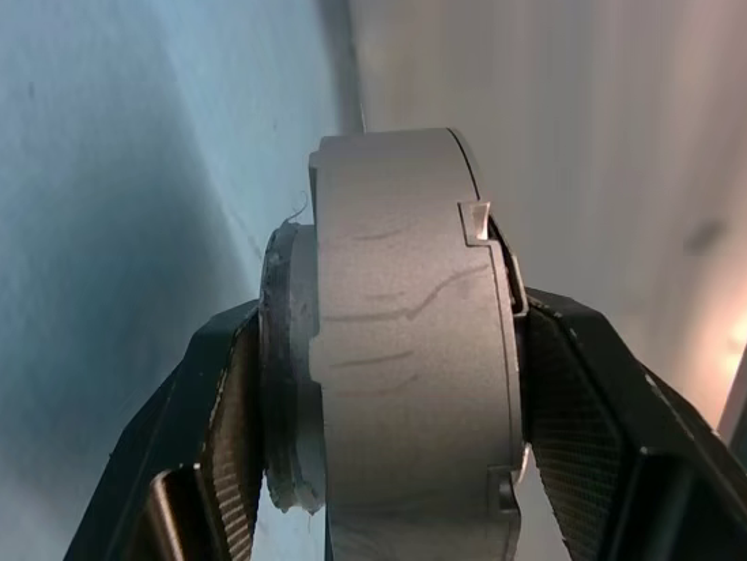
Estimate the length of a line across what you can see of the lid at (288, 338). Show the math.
Actual span ≈ 5.1 cm
Edge pixels: (284, 222), (296, 505)
Span in the image = √((296 − 284)² + (505 − 222)²) = 283 px
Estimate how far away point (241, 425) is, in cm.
7.8
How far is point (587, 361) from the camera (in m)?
0.071
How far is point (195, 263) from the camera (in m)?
0.154
